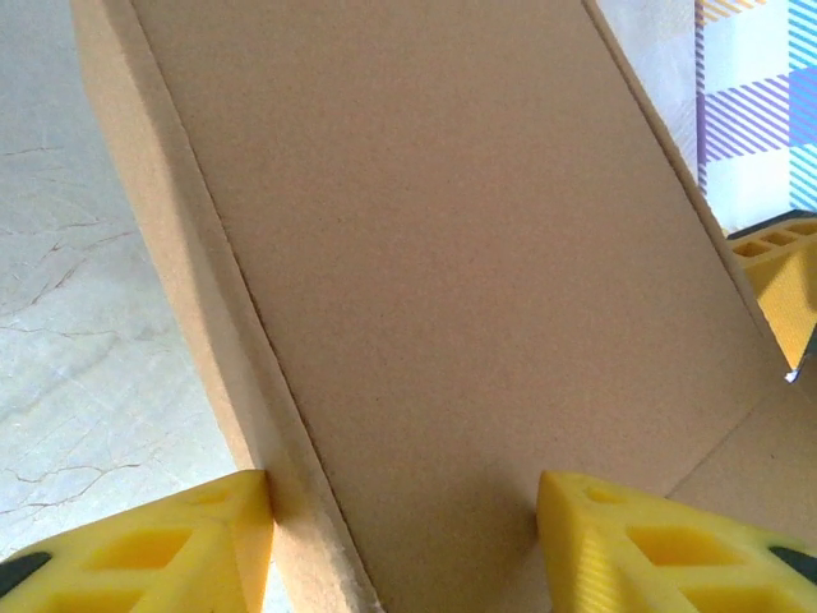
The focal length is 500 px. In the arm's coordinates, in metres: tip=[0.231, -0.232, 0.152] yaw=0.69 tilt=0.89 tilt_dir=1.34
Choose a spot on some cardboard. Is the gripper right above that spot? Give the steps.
Cardboard: pixel (452, 280)
Going straight down, the gripper lands at: (405, 497)
Offset right in the picture ≈ 0.012 m
Offset up in the picture ≈ 0.041 m
Picture right, in the arm's axes = (cos(yaw), sin(yaw)) = (cos(0.69), sin(0.69)) = (0.771, 0.637)
Picture up, in the arm's axes = (-sin(yaw), cos(yaw)) = (-0.637, 0.771)
Move = offset right × picture right + offset up × picture up = 0.012 × (0.771, 0.637) + 0.041 × (-0.637, 0.771) = (-0.017, 0.039) m
Target = tip + move = (0.231, -0.232) + (-0.017, 0.039) = (0.214, -0.193) m
Length of the move = √((-0.017)² + 0.039²) = 0.043 m
Lined up (within 0.02 m)? 0.043 ≥ 0.02, so no
